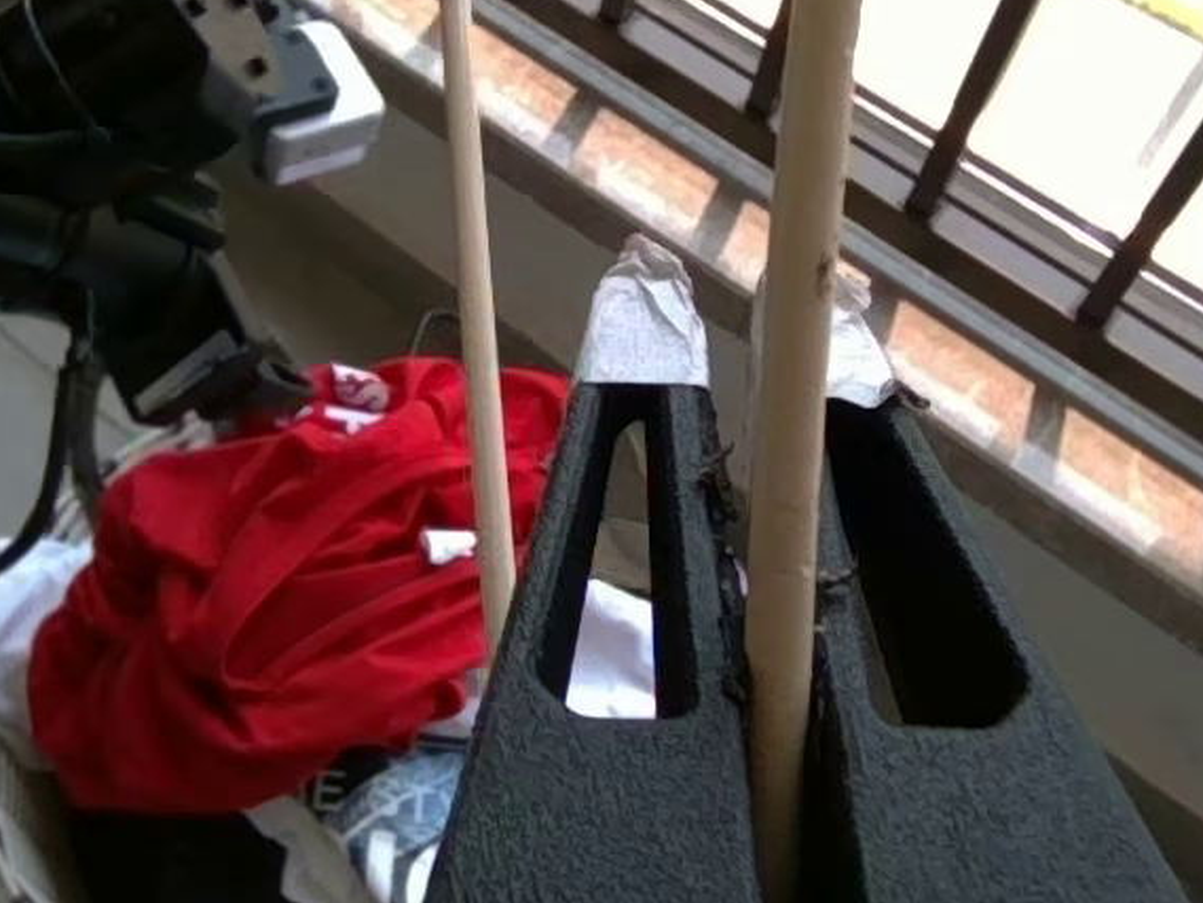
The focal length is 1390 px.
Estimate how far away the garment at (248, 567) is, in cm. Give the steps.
Physical size ≈ 14.9 cm
Edge pixels: (237, 439), (268, 799)
Apparent size = √((268 - 237)² + (799 - 439)²) = 361 px
Distance = focal length × physical size / apparent size = 1390 × 14.9 / 361 = 57.4 cm
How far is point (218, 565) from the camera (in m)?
0.558
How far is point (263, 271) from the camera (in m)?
1.178
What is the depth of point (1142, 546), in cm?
80.4
